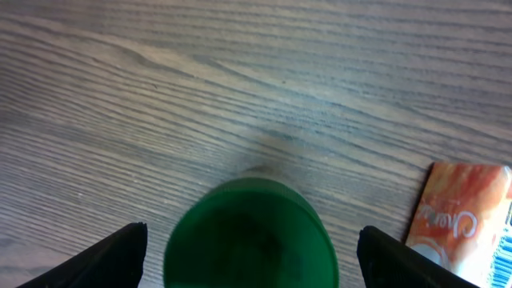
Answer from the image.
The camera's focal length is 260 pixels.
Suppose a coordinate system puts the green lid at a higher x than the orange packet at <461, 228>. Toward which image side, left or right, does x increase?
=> Left.
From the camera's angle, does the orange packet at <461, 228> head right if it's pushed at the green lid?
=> No.
